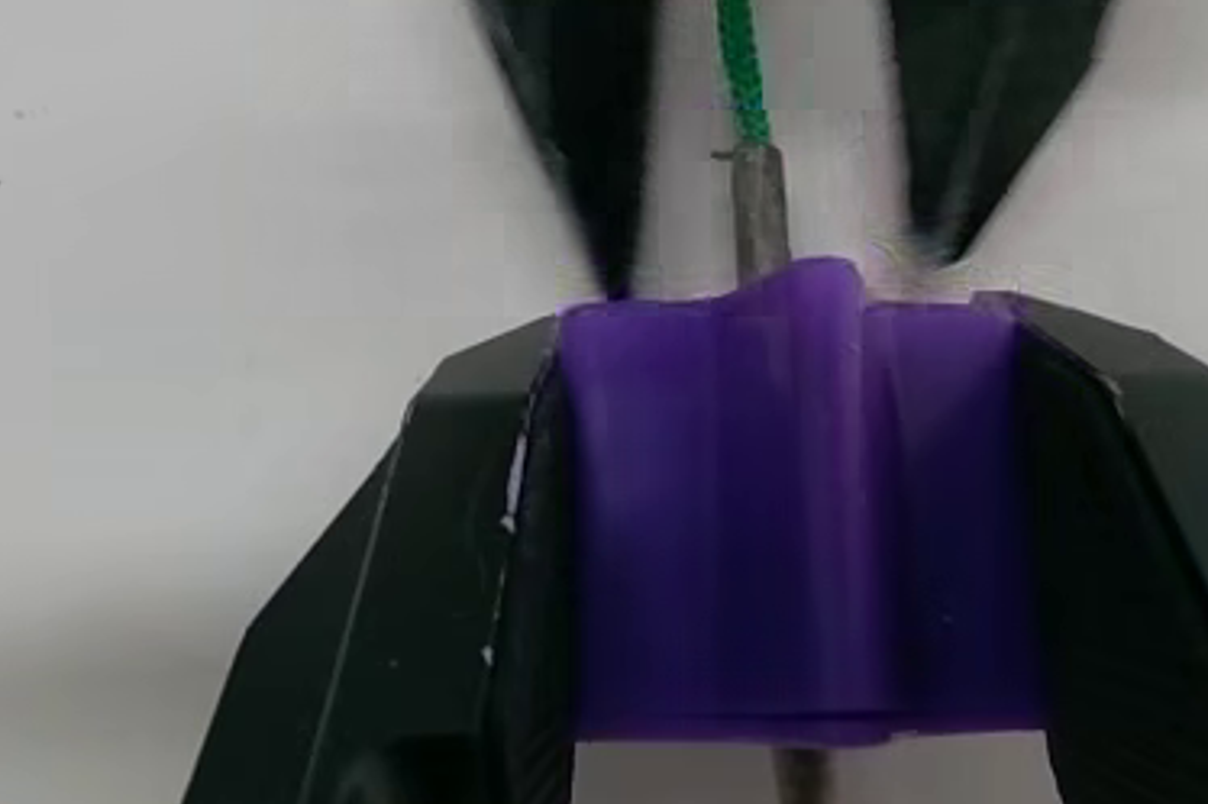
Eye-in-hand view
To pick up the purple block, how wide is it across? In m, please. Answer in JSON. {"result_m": 0.029}
